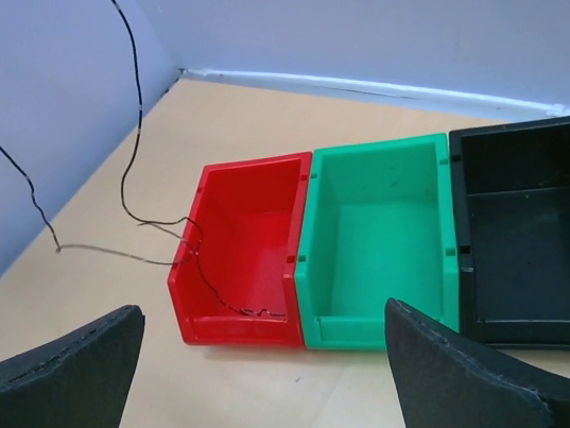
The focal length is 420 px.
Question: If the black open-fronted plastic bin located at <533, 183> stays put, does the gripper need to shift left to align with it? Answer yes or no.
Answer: No.

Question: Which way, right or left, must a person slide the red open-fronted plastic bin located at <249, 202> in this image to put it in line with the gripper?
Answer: Right.

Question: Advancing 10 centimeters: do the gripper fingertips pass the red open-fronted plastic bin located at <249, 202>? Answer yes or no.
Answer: No.

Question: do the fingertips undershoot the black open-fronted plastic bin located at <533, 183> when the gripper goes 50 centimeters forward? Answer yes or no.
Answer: No.

